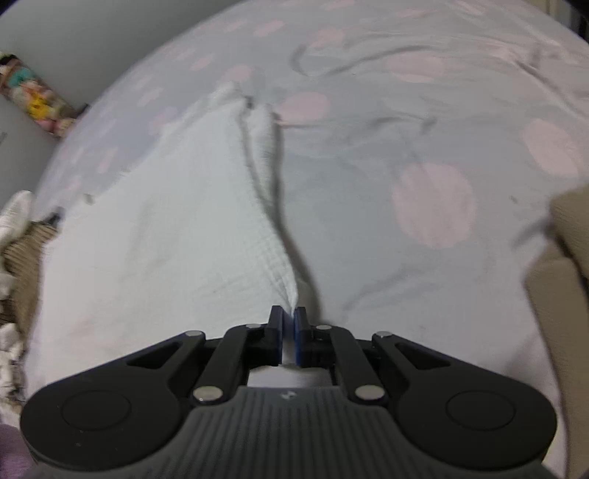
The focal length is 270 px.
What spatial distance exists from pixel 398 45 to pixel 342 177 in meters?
0.228

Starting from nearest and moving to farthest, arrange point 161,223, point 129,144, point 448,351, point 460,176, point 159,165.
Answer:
point 448,351 → point 460,176 → point 161,223 → point 159,165 → point 129,144

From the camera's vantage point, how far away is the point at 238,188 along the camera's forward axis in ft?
0.778

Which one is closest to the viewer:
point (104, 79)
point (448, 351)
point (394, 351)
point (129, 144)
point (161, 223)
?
point (394, 351)

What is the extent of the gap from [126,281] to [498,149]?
393mm

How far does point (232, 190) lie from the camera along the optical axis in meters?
0.240

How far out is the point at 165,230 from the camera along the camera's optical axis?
267 millimetres

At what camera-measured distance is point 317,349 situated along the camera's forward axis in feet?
0.299

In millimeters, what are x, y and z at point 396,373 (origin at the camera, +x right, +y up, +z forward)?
(30, -36, 67)

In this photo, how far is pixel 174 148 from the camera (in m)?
0.322

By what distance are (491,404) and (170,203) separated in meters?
0.307

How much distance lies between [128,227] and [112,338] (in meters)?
0.136

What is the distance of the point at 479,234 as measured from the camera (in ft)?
0.537

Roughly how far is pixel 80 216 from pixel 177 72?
1.254 ft

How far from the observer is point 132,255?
10.85 inches

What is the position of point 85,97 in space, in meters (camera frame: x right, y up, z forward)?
(-1.551, 1.128, 1.408)

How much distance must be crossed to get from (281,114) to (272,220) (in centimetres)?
13.8

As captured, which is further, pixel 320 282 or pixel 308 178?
pixel 308 178

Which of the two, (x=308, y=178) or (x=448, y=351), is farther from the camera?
(x=308, y=178)

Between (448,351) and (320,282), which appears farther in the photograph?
(320,282)

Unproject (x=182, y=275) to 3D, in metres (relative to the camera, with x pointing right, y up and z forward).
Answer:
(-0.088, -0.024, 0.211)

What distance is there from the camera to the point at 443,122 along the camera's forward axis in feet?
0.669

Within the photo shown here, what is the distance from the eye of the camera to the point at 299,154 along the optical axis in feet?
0.817
